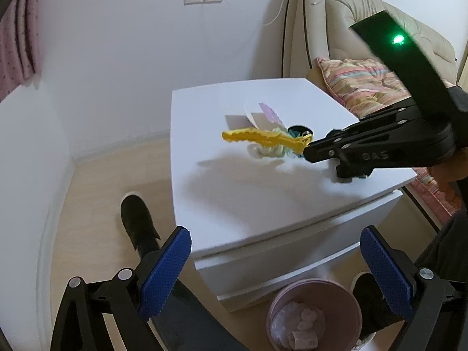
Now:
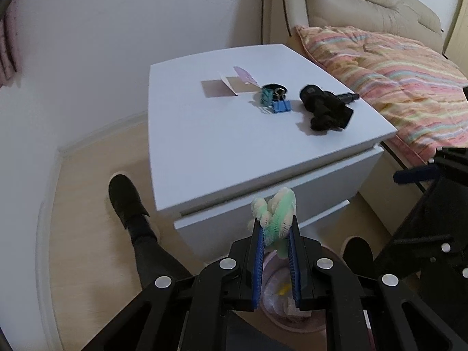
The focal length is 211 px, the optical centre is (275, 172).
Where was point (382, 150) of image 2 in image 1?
[401, 193]
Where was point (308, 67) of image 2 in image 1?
[329, 104]
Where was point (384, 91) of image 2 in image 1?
hidden
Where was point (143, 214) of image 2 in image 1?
[154, 237]
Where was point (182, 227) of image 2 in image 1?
[203, 268]
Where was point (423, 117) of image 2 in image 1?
hidden
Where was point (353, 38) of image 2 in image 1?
[372, 72]
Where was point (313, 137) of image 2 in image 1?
[337, 185]
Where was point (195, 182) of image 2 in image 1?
[220, 228]
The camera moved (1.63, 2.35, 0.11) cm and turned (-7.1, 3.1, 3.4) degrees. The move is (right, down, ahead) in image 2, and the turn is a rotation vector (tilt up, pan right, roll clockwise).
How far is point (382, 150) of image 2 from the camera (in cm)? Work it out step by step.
Same point in image 1: (401, 193)
Lens distortion: too large to triangulate
Estimated depth ≈ 33.2 cm
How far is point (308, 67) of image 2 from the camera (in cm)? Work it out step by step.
Same point in image 1: (329, 104)
Lens distortion: too large to triangulate
Estimated depth ≈ 40.0 cm
